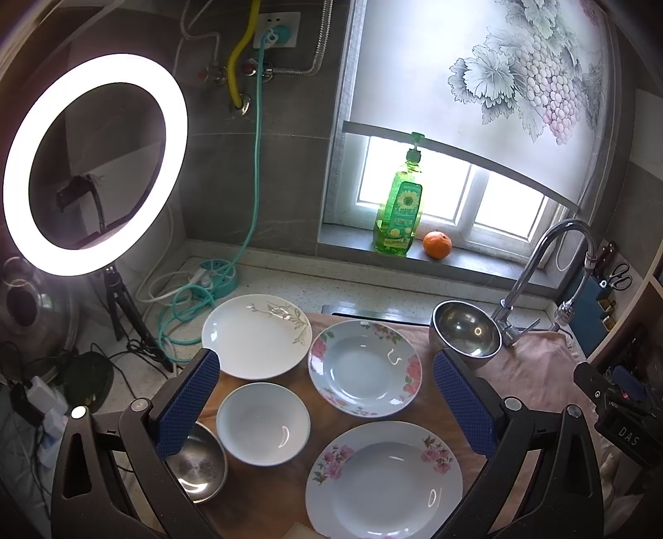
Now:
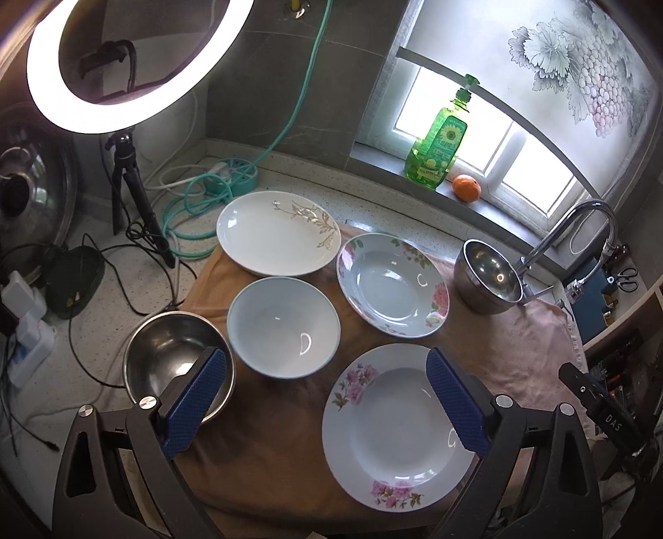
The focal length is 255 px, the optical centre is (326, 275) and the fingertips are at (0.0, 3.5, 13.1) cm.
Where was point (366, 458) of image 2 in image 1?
[350, 521]
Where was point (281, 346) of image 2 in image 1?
[265, 438]
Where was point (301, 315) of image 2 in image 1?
[278, 411]
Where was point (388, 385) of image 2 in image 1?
[365, 460]
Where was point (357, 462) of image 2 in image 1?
[342, 525]
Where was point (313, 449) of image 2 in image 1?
[302, 515]
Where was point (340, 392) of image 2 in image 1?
[319, 471]
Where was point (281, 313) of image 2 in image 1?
[261, 412]
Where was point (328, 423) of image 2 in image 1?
[310, 496]
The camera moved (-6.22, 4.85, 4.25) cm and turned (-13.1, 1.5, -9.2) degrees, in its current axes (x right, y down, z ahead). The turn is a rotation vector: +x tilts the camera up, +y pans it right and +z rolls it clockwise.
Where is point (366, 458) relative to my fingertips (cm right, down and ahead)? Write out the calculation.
In image 1: (350, 521)
Lens distortion: too large to triangulate
Depth ≈ 21.0 cm
Right of the camera ≈ 4.1 cm
Down from the camera ≈ 18.7 cm
From the fingertips = (right, down, depth) − fingertips = (4.1, 18.7, 21.0) − (0.0, 3.5, 13.1) = (4.1, 15.2, 7.9) cm
Between the fingers? no
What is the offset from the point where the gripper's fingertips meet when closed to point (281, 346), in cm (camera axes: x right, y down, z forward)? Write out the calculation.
In image 1: (265, 438)
Lens distortion: too large to triangulate
Depth ≈ 26.0 cm
Right of the camera ≈ -4.8 cm
Down from the camera ≈ 7.5 cm
From the fingertips = (right, down, depth) − fingertips = (-4.8, 7.5, 26.0) − (0.0, 3.5, 13.1) = (-4.8, 4.0, 12.9) cm
Between the fingers? no
